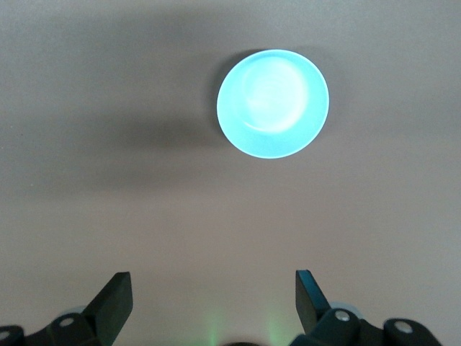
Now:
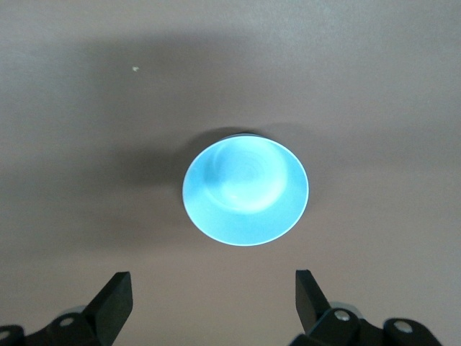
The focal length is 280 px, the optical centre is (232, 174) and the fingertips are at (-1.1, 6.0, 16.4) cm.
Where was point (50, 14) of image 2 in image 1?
out of view
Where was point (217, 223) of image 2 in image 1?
[244, 139]
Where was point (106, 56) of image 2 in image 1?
out of view
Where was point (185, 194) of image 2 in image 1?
[218, 107]
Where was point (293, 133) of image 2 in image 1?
[316, 56]
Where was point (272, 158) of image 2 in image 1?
[295, 79]
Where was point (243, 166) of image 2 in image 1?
[269, 88]
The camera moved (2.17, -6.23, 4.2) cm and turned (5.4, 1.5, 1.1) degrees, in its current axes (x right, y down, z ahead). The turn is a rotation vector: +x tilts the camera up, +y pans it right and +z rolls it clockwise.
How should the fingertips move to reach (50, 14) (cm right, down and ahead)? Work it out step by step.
In image 1: out of view, so can't triangulate
Depth by eye ≈ 23.4 cm
Right of the camera ≈ -15.4 cm
Down from the camera ≈ -13.6 cm
Offset = (right, down, depth) − fingertips = (-15.4, -13.6, 23.4) − (-1.1, 6.0, 16.4) = (-14.3, -19.6, 7.0) cm
Between the fingers? no
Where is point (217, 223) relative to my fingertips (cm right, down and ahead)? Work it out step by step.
In image 1: (244, 139)
Lens distortion: small
Without the rotation = (244, 139) rotated by (-5.4, -1.5, -1.1) degrees = (236, 165)
Disparity in y = 165 − 223 = -58 px
Pixels from centre = 165 − 174 = -9 px
Depth = (focal length × move down − pixels from centre × move ahead) / disparity = (280 × (-6.23) − (-9) × 4.2) / (-58) = (-1744.4 − (-37.8)) / (-58) = -1706.6 / (-58) = 29.4 cm
Right of the camera = (x − centre x) × depth / focal length = (217 − 232) × 29.4 / 280 = -1.6 cm
Down from the camera = (y − centre y) × depth / focal length = (223 − 174) × 29.4 / 280 = 5.1 cm
Offset = (right, down, depth) − fingertips = (-1.6, 5.1, 29.4) − (-1.1, 6.0, 16.4) = (-0.5, -0.9, 13.0) cm
Between the fingers? no
